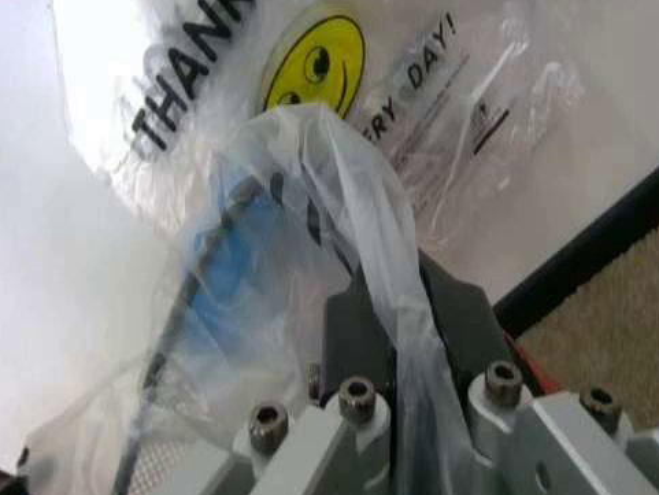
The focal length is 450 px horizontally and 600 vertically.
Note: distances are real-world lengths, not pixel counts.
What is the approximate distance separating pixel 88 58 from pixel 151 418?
9.85 inches

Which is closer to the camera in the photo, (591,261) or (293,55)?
(293,55)

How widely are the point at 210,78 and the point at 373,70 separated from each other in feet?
0.430

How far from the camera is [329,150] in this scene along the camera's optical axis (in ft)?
0.472

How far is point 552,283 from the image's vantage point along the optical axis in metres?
0.508

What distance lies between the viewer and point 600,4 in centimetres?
36.5

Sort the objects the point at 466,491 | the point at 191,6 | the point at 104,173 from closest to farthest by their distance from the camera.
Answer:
1. the point at 466,491
2. the point at 191,6
3. the point at 104,173

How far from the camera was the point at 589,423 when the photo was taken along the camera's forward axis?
0.075 m

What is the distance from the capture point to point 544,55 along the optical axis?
0.355 m

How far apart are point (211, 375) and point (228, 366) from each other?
0.035 feet

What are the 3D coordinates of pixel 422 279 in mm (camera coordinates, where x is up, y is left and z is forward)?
(-7, -27, 126)

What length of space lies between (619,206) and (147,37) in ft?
1.535

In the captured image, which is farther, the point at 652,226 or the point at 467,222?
the point at 652,226

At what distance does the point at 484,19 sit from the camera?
0.351 m

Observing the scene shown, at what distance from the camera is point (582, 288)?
507mm

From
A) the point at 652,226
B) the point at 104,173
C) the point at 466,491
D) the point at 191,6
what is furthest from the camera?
the point at 652,226

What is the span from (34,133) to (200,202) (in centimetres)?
19.8

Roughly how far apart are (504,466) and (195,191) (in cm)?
34.6

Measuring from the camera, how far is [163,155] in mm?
382

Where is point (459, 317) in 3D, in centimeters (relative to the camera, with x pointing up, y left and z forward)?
(-1.3, -3.3, 11.0)

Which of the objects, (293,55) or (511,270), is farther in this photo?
(511,270)

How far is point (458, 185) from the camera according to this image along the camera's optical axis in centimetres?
39.1

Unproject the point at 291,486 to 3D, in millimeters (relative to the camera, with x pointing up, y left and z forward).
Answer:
(-27, 6, 67)
